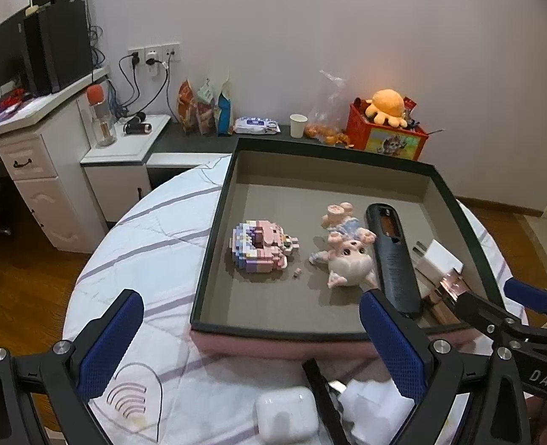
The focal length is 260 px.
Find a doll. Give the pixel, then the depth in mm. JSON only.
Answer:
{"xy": [346, 248], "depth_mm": 226}

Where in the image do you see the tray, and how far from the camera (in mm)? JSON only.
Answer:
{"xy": [213, 234], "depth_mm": 207}

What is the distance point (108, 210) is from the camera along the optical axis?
1.010 m

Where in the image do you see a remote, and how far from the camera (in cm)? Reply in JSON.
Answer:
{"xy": [392, 255], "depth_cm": 25.1}

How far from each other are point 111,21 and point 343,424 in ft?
4.589

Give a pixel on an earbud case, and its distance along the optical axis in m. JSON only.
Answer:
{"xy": [286, 415], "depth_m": 0.145}

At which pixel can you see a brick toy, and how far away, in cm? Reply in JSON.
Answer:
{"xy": [260, 245], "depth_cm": 24.1}

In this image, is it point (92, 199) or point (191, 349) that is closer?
point (191, 349)

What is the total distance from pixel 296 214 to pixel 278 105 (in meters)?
0.940

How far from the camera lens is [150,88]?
983 millimetres

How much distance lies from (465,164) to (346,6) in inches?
47.08

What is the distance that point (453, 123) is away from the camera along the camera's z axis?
112.0cm

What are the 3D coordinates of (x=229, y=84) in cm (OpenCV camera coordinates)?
(-17.8, -57.8, 98.0)

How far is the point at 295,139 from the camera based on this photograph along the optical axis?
3.544ft

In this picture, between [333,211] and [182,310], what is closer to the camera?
[182,310]

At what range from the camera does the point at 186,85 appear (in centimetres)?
94.4

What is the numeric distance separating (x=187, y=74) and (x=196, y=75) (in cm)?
4.3

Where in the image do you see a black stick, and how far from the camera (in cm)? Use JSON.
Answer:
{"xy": [326, 410], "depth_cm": 15.1}

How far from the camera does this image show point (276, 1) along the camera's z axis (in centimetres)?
75.6

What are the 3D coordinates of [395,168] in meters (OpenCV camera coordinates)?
(0.169, -0.072, 0.326)

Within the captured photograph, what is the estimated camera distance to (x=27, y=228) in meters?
1.053

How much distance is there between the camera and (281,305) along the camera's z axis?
0.221 m

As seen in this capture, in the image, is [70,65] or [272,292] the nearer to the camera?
[272,292]
